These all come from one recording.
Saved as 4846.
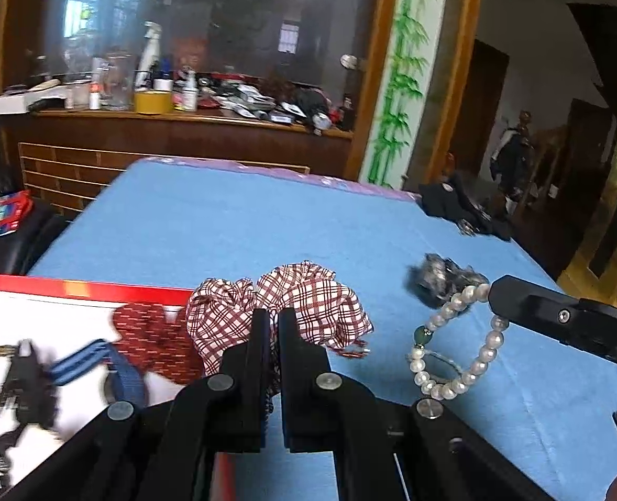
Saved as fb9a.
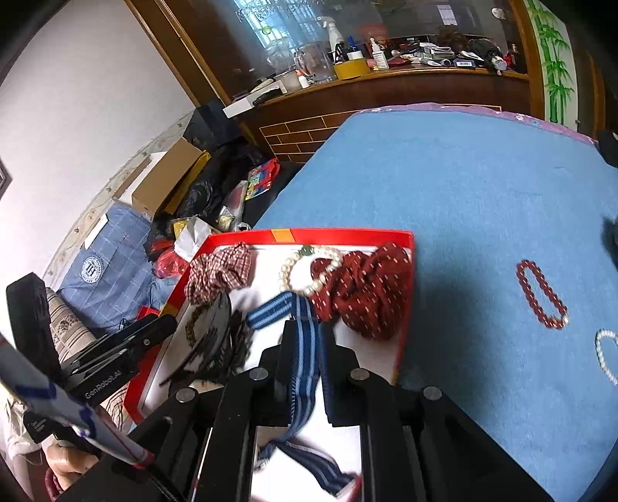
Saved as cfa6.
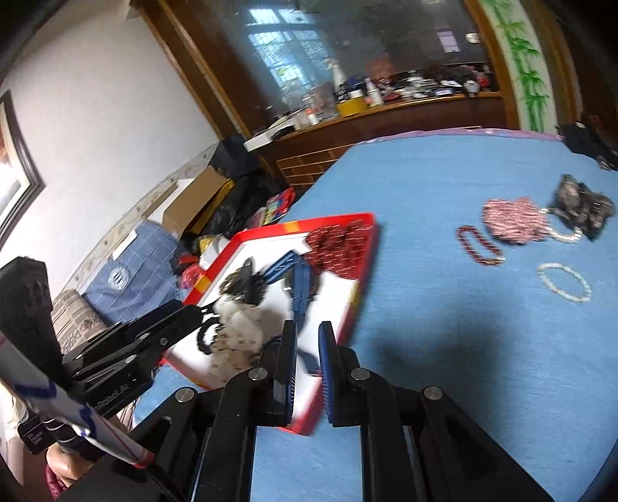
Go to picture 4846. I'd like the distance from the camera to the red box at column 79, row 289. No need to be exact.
Around 25 cm.
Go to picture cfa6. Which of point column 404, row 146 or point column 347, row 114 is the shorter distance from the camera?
Point column 404, row 146 is in front.
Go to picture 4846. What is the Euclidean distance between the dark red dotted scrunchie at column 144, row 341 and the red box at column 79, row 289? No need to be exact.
Straight line: 11 cm.
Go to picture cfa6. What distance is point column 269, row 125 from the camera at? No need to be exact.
Maybe 113 cm.
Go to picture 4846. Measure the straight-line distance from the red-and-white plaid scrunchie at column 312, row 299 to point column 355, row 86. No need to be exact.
Somewhere around 85 cm.
